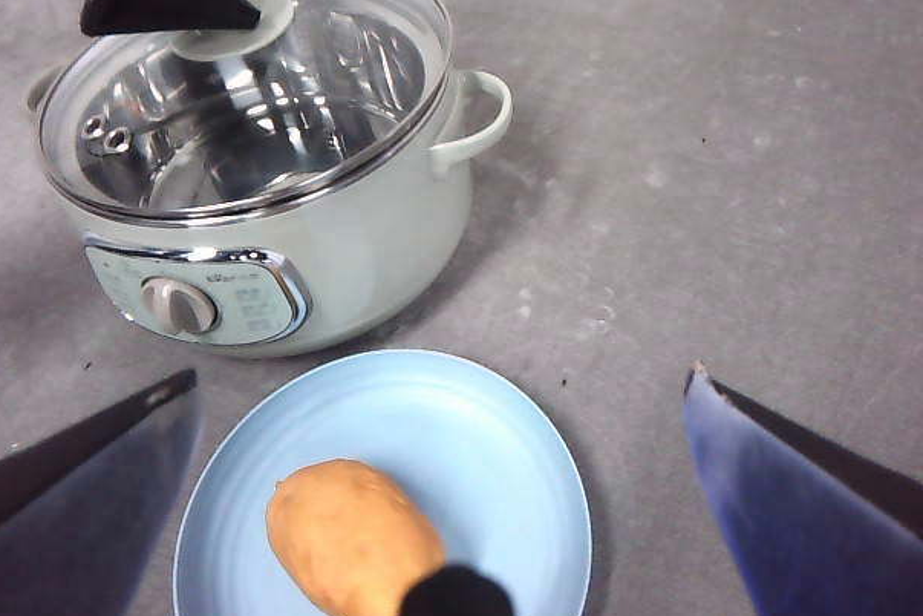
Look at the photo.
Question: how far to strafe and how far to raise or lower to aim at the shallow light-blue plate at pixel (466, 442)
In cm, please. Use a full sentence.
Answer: To aim the arm at the shallow light-blue plate, jog it 1.2 centimetres right and 16.1 centimetres down.

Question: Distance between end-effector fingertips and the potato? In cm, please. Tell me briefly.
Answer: Distance from the fingertips to the potato: 20.1 centimetres.

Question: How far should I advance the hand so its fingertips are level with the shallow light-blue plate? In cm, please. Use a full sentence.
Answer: Along the gripper's pointing direction, the shallow light-blue plate lies ahead of the fingertips by 20.2 centimetres.

